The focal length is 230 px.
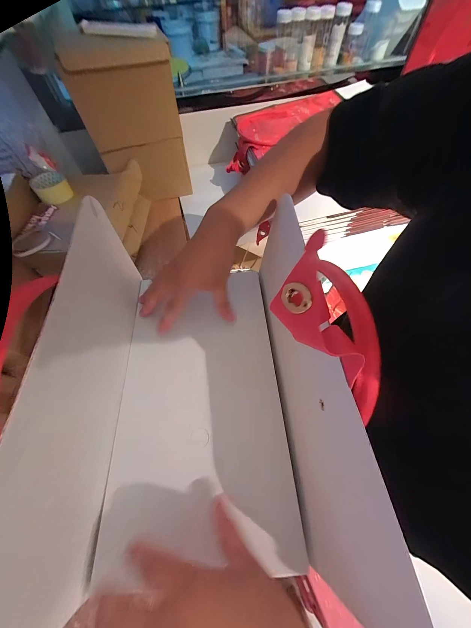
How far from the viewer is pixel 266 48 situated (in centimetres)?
76.8

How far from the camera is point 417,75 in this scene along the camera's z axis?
210 mm

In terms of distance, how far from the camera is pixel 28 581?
154 mm

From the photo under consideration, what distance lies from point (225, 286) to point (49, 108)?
0.784m

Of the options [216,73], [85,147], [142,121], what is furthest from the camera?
[216,73]

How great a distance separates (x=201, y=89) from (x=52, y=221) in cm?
62.6

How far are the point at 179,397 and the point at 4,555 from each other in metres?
0.172

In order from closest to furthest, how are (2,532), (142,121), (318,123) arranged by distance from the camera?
(2,532), (318,123), (142,121)

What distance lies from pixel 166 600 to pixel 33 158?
34.54 inches

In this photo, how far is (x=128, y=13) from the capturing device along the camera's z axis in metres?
1.304

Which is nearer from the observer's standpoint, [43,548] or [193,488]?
[43,548]

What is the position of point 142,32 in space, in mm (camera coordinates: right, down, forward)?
(-201, -606, 483)

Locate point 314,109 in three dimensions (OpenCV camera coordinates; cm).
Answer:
(28.1, -72.7, 80.0)

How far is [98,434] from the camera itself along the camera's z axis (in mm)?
247

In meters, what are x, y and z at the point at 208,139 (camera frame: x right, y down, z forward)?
(-0.110, -0.704, 0.905)

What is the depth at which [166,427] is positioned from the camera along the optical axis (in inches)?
10.69

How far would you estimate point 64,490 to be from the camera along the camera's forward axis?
0.203 m

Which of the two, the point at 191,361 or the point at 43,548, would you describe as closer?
the point at 43,548

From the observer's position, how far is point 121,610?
0.507 ft

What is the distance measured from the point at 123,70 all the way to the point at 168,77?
0.093 metres

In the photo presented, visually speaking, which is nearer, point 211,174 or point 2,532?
point 2,532

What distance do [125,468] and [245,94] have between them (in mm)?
1072

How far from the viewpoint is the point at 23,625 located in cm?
13.9
